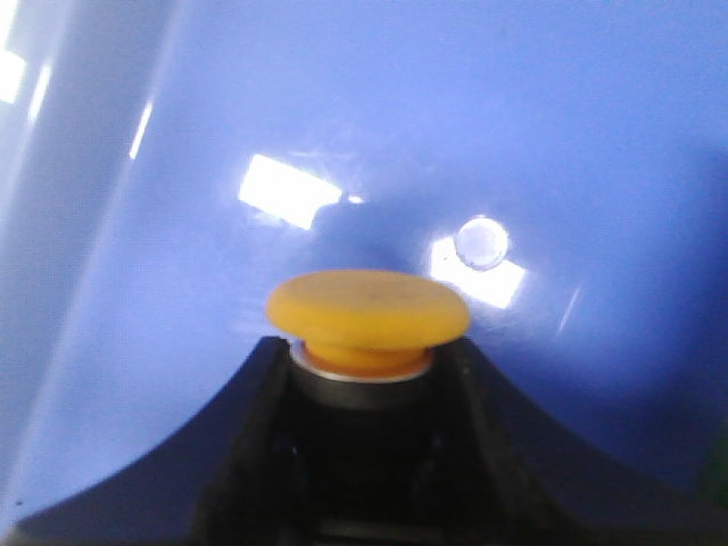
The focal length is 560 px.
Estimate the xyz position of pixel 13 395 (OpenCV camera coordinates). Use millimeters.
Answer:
(-104, 43, 165)

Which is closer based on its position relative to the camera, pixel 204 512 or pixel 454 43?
pixel 204 512

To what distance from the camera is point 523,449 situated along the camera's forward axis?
0.08 meters

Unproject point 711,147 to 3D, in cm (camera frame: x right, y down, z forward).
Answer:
(10.2, -2.9, 16.5)

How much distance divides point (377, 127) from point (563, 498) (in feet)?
0.42

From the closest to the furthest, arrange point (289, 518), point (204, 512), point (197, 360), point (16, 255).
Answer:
point (204, 512) < point (289, 518) < point (16, 255) < point (197, 360)

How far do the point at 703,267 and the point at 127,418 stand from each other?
0.590 feet

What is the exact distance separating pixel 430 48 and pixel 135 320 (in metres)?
0.12

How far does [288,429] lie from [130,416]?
3.54 inches

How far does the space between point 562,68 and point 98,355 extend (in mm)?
167

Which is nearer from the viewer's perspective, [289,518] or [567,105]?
[289,518]

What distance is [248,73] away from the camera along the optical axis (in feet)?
0.56

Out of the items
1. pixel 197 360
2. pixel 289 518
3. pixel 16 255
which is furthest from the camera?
pixel 197 360

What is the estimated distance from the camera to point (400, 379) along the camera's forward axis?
0.10m

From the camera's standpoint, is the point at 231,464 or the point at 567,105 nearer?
the point at 231,464

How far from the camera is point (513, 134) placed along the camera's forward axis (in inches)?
6.68

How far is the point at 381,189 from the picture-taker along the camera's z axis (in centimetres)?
17.2

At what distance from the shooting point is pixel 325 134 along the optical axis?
0.17 metres

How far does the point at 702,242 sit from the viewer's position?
0.543 ft

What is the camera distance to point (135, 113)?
0.17 metres

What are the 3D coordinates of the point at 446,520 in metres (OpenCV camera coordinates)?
(0.015, 0.052, 0.106)

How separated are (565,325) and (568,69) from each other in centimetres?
7.7

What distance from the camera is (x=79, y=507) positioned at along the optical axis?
63 millimetres
